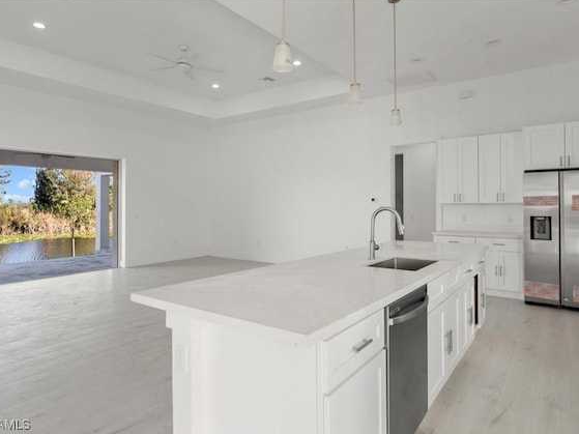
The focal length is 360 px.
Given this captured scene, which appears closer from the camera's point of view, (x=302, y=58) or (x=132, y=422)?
(x=132, y=422)

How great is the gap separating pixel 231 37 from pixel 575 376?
17.1 ft

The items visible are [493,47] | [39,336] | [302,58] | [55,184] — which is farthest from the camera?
[55,184]

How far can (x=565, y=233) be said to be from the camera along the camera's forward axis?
4.42 meters

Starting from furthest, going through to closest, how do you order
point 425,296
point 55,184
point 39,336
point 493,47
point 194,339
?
point 55,184 > point 493,47 > point 39,336 > point 425,296 > point 194,339

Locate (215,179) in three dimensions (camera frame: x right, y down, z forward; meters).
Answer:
(-1.83, -0.93, 9.04)

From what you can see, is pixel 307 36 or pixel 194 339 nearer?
pixel 194 339

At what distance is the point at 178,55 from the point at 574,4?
4920mm

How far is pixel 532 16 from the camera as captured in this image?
3632 mm

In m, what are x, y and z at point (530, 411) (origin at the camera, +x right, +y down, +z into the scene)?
(1.50, 1.21, 2.26)

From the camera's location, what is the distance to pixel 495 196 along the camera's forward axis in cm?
517

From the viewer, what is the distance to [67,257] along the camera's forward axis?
795 cm

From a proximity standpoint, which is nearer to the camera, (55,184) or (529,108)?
(529,108)

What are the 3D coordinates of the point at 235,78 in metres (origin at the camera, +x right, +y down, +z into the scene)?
(-0.97, -2.51, 6.55)

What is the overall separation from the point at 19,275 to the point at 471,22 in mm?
8081

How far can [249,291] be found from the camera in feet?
5.35

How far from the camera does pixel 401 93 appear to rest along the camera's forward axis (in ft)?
20.3

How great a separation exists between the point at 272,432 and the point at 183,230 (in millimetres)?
7781

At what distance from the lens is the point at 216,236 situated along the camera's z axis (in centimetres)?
909

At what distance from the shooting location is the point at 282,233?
795 cm

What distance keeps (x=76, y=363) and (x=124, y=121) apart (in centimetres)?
559

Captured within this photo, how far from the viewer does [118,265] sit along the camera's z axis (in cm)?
756

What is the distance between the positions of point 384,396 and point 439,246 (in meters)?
2.07
